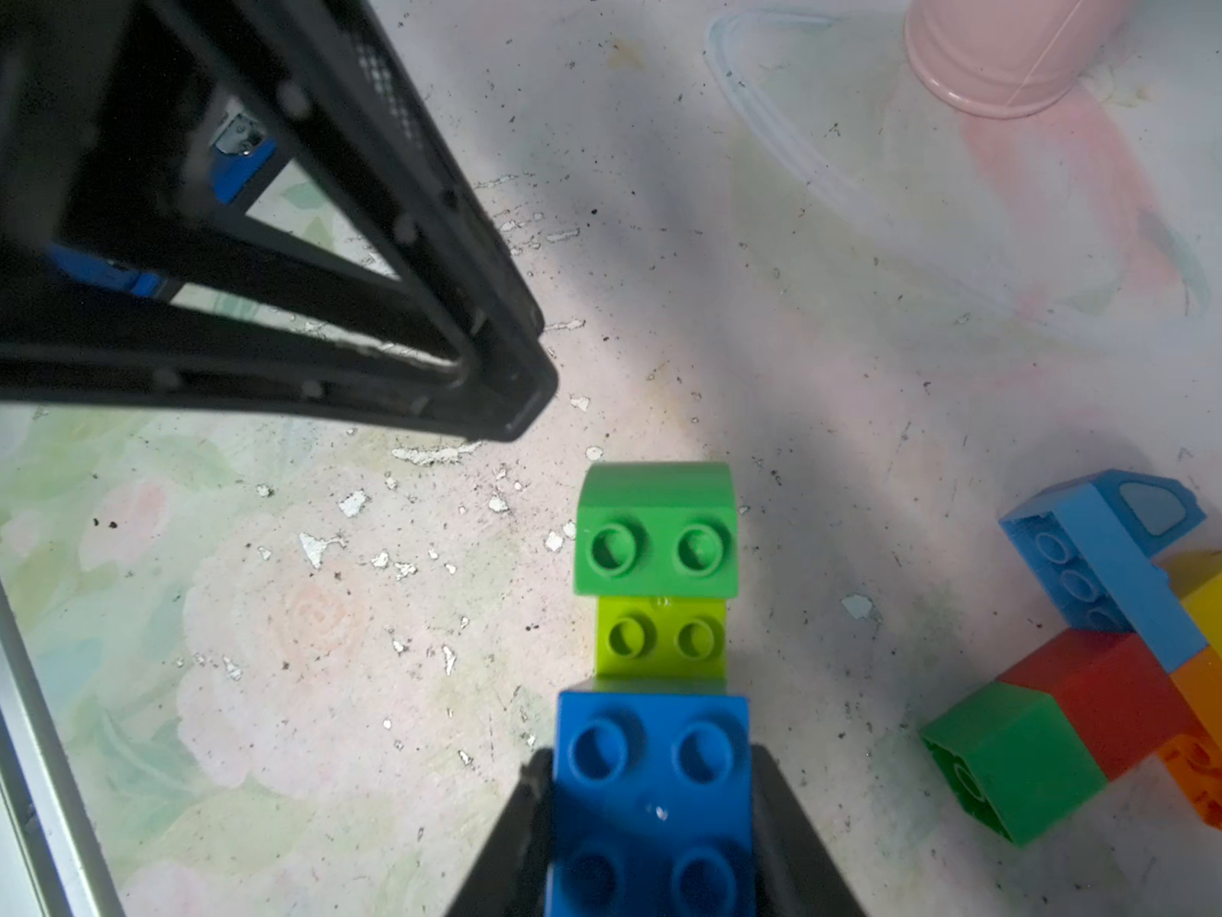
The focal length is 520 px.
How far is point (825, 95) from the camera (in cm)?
27.9
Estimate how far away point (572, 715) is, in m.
0.083
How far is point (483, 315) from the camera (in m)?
0.072
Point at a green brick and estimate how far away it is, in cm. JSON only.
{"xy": [1019, 769], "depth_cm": 17.8}
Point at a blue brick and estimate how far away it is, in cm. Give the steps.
Pixel: (653, 756)
Opposite edges: (554, 799), (750, 799)
Apparent size = 750 - 554 = 196 px
True size: about 3.1 cm
Distance from the camera = focal length * true size / apparent size = 520 * 3.1 / 196 = 8.2 cm
